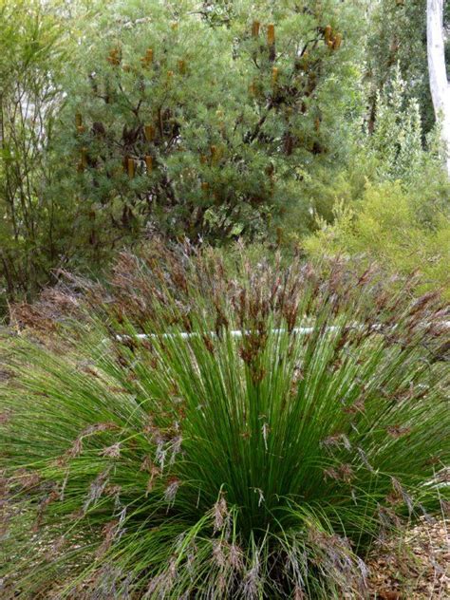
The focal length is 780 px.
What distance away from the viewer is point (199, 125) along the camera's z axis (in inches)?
324

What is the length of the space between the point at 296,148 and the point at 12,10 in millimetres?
3363

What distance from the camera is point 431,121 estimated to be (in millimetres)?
23484

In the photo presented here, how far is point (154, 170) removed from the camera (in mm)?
8398

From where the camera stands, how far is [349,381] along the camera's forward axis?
2512 millimetres

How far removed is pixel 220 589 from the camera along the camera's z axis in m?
1.96

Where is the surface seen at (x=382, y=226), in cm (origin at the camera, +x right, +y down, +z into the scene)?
(158, -74, 785)

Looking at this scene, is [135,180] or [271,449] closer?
[271,449]

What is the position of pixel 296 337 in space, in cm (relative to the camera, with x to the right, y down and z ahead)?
(23, 12, 256)

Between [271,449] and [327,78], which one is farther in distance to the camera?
[327,78]

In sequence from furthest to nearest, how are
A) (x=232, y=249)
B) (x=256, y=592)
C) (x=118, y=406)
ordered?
(x=232, y=249) → (x=118, y=406) → (x=256, y=592)

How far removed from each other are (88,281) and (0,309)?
6142 millimetres

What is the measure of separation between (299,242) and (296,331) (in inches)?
235

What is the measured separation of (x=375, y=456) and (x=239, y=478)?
44 cm

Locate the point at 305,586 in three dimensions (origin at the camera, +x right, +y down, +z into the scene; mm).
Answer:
(244, 872, 2377)

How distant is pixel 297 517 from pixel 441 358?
2.21 ft

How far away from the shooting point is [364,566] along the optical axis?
1.94 m

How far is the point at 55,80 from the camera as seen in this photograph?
8711 mm

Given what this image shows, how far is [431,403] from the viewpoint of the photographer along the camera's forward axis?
8.30 ft

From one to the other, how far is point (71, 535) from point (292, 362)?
2.85 ft

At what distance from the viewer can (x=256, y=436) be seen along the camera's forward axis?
8.00 ft

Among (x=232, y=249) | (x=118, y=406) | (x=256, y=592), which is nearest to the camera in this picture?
(x=256, y=592)
